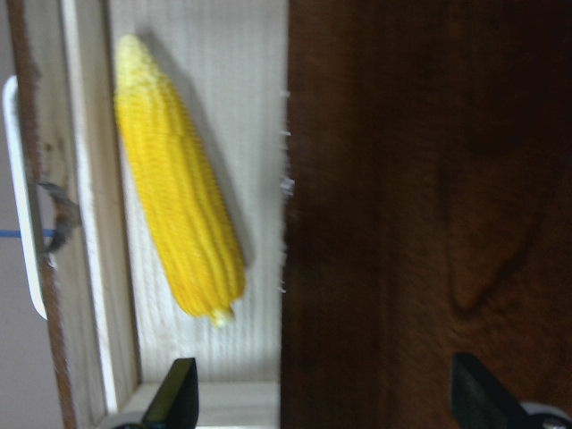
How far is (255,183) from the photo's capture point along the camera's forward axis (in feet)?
0.947

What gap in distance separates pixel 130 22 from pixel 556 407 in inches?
13.92

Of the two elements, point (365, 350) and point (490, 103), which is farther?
point (365, 350)

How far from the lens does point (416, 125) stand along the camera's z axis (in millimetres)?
209

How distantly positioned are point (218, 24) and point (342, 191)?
0.463 feet

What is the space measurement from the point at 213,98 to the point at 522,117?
0.597 ft

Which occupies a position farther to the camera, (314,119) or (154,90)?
(154,90)

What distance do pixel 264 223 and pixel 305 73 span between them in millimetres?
123

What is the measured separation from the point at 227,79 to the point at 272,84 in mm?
29

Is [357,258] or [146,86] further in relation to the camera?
[146,86]

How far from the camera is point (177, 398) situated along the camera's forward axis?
0.121 m

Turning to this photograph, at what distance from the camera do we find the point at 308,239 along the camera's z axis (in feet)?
0.718

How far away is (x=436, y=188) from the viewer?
215 millimetres

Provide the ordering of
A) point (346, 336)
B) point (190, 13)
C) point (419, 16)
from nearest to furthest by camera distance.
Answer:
point (419, 16) < point (346, 336) < point (190, 13)

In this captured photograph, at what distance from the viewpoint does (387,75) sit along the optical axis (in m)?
0.204

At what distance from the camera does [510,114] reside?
209mm

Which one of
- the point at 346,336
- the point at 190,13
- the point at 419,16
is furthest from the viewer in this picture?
the point at 190,13

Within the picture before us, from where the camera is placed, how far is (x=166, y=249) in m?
0.260

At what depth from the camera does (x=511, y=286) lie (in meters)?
0.230

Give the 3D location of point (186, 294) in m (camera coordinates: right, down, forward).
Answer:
(-0.069, 0.052, 0.268)

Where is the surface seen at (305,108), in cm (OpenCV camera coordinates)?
(0.6, -5.1, 20.3)

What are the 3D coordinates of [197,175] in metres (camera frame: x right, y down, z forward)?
(-0.058, -0.023, 0.256)

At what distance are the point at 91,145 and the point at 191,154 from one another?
61mm
